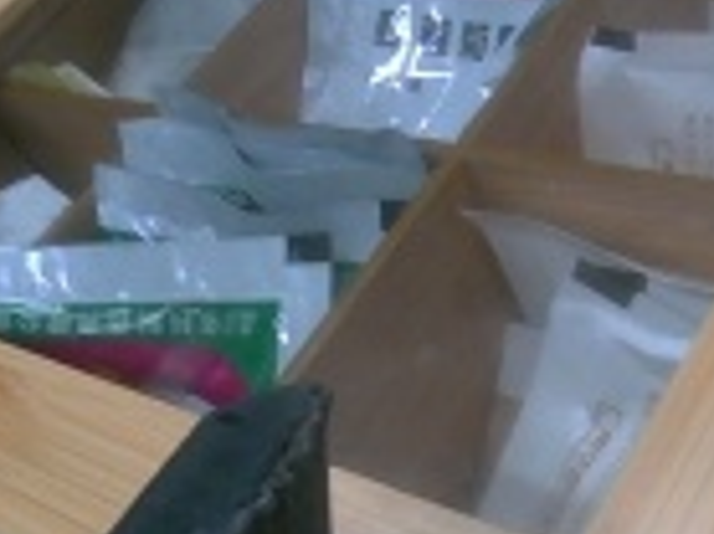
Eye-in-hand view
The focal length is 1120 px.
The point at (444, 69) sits 8.4 inches from the camera.
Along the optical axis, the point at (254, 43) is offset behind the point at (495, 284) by 2.1 inches.
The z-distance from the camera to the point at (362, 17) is 8.8 inches.
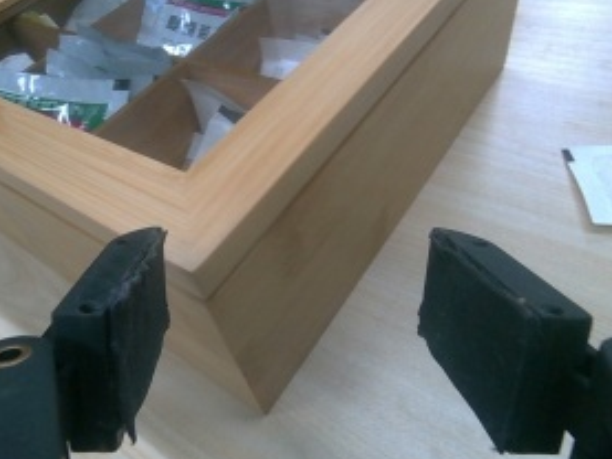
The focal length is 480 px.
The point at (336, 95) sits 5.3 inches from the camera.
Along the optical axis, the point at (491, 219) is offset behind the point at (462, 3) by 1.1 inches.
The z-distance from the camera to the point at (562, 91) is 10.2 inches.
